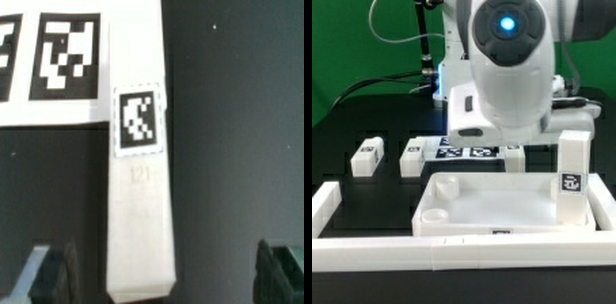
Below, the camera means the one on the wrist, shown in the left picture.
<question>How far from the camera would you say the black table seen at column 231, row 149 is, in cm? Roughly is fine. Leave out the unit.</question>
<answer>15</answer>
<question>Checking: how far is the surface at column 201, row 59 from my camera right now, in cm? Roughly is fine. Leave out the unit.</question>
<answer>17</answer>
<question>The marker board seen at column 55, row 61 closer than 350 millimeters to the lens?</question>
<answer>yes</answer>
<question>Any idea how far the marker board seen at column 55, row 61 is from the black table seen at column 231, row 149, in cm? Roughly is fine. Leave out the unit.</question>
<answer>14</answer>
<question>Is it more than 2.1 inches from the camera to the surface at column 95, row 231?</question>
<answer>yes</answer>
